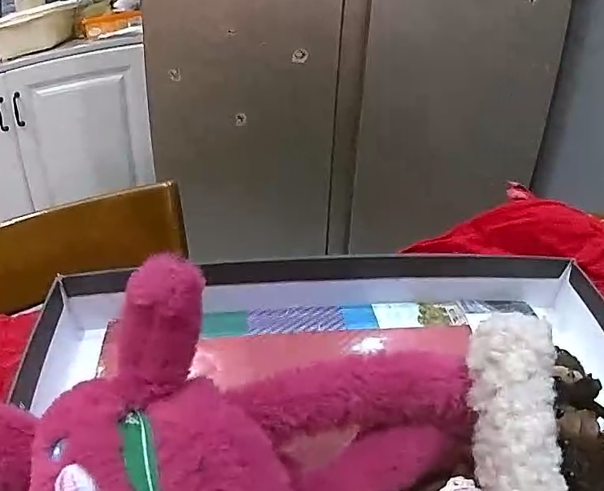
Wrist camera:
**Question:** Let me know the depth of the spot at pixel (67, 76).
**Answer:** The spot at pixel (67, 76) sits about 128.3 centimeters away.

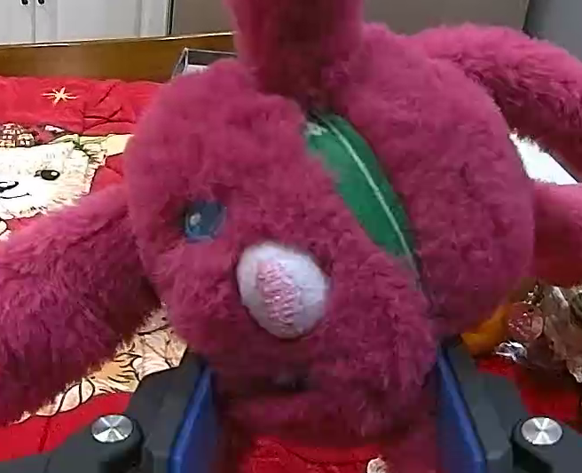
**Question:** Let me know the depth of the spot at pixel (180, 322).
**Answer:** The spot at pixel (180, 322) sits about 9.7 centimeters away.

